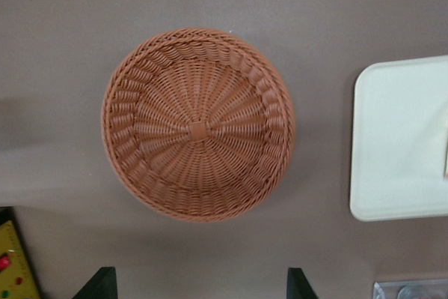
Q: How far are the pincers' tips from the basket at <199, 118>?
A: About 13.6 in from the basket at <199, 118>.
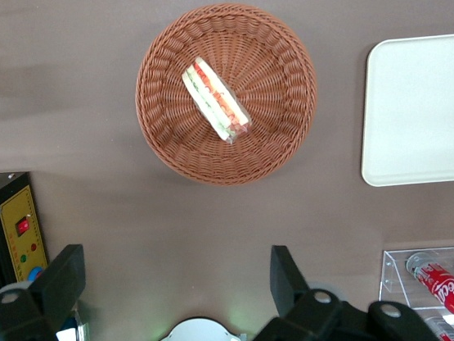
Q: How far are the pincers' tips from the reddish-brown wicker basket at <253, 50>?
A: About 17.2 in from the reddish-brown wicker basket at <253, 50>.
